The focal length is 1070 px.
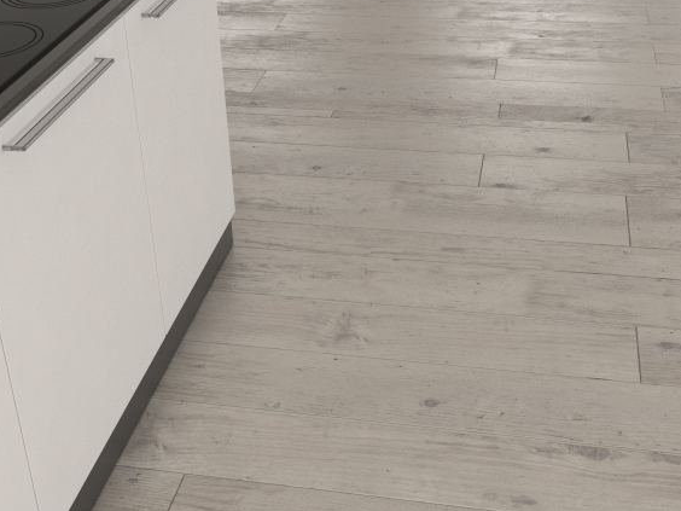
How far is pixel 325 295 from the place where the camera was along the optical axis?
2.74 metres

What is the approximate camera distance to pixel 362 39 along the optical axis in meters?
4.30

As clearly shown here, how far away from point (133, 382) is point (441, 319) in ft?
2.57

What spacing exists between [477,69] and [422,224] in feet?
3.84

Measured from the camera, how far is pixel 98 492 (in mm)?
2162

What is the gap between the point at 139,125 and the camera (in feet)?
7.13

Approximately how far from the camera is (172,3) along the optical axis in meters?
2.19

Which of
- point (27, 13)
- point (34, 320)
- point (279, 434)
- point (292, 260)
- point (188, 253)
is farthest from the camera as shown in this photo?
point (292, 260)

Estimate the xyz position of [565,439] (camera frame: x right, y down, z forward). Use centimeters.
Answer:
(47, 38, 227)

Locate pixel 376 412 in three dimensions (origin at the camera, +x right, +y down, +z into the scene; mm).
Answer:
(77, 338, 2356)

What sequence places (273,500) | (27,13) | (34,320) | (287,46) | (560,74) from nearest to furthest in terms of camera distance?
(34,320)
(27,13)
(273,500)
(560,74)
(287,46)

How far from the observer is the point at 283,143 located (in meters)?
3.51

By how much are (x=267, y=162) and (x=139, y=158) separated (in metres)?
1.22

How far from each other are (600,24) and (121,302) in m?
2.86

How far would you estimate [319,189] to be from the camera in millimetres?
3227

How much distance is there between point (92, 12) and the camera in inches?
78.6

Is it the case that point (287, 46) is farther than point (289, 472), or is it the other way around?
point (287, 46)

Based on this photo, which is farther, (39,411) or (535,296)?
(535,296)

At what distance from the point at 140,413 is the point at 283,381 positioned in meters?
0.33

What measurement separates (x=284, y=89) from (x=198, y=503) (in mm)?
2058

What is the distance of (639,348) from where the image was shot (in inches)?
99.1

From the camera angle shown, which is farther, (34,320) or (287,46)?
(287,46)

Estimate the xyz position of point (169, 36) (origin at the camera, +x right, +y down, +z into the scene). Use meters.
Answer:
(-0.37, -0.48, 2.30)
